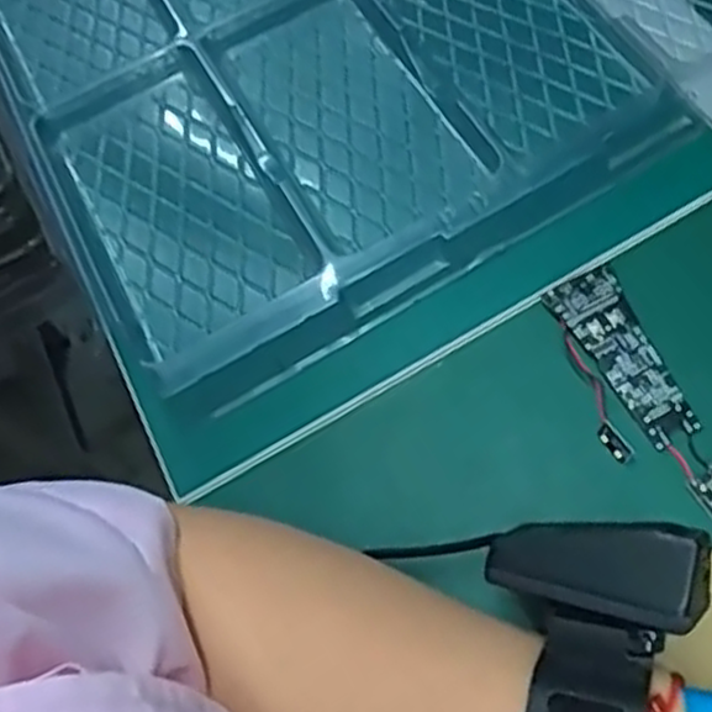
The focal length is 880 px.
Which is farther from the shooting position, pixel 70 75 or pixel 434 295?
pixel 70 75

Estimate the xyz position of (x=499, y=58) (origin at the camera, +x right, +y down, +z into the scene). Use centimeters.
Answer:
(7.5, -15.7, 44.3)

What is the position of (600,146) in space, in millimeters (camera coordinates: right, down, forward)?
(113, -98, 390)

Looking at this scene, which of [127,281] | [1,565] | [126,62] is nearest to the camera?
[1,565]

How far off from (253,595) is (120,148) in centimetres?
26.7

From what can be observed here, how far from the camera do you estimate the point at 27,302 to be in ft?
2.486

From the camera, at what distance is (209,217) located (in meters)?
0.437

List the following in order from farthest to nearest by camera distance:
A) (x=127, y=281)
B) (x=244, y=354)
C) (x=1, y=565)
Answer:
(x=127, y=281)
(x=244, y=354)
(x=1, y=565)

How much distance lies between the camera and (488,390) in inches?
14.71

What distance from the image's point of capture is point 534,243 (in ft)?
1.325

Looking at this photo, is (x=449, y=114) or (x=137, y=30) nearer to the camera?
(x=449, y=114)

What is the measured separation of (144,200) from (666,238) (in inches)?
10.06

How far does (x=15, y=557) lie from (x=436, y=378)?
0.615 feet

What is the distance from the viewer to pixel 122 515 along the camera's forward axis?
285 mm

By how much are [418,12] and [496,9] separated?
0.143ft

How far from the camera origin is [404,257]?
386mm

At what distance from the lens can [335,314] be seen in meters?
0.386

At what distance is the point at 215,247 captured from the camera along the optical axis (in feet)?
1.415

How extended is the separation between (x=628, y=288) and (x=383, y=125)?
153 mm

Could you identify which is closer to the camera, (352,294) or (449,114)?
(352,294)

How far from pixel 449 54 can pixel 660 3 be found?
11.8 cm

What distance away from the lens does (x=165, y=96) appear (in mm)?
474

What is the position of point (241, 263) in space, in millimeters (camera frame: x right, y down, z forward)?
(-53, -45, 422)
